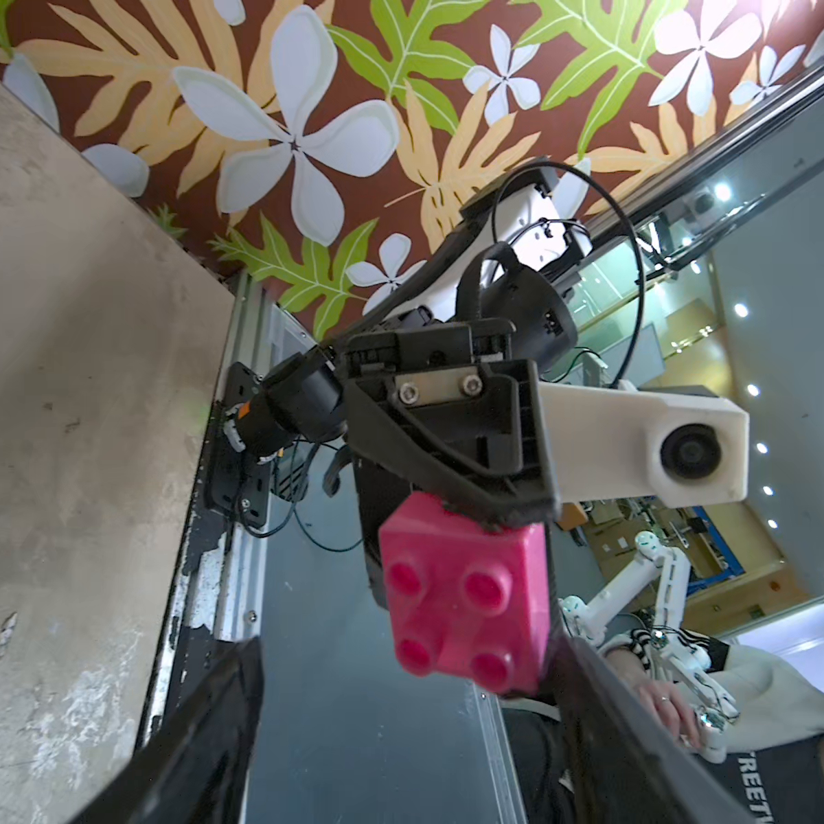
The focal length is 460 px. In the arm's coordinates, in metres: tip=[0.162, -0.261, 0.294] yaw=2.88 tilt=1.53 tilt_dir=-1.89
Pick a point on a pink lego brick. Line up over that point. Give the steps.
Pink lego brick: at (463, 576)
Spot straight below the gripper: (416, 665)
Gap right in the image ≈ -0.010 m (measured parallel to the ground, though from here the point appears right of the landing spot)
Gap up in the image ≈ 0.006 m
Image right, in the arm's axes = (cos(yaw), sin(yaw)) = (cos(2.88), sin(2.88)) = (-0.966, 0.259)
Image up, in the arm's axes = (-sin(yaw), cos(yaw)) = (-0.259, -0.966)
Move = gap right × image right + gap up × image up = -0.010 × (-0.966, 0.259) + 0.006 × (-0.259, -0.966) = (0.008, -0.008) m
Goal = tip + move = (0.162, -0.261) + (0.008, -0.008) = (0.170, -0.269) m
Length of the move = √(0.008² + (-0.008)²) = 0.011 m
Lined up before moving (within 0.02 m)? 0.011 < 0.02, so yes
